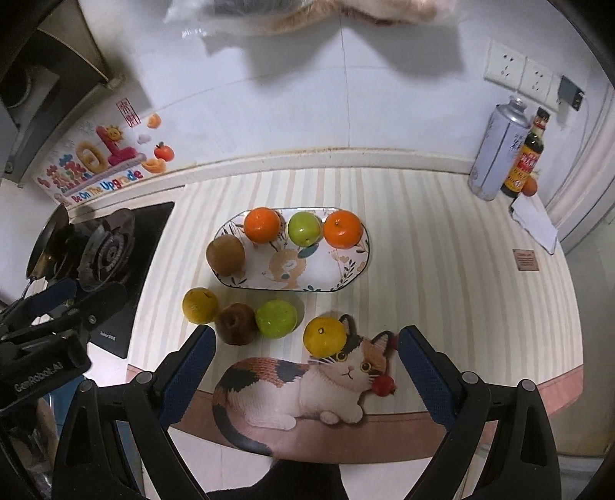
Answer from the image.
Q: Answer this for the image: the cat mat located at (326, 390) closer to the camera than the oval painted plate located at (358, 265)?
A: Yep.
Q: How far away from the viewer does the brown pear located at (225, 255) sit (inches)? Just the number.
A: 14.1
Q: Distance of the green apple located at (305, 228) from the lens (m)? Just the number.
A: 0.374
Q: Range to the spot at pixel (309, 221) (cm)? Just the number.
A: 37.7
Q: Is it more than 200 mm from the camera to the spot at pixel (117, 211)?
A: Yep.
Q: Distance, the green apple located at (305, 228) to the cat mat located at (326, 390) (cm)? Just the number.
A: 24.8
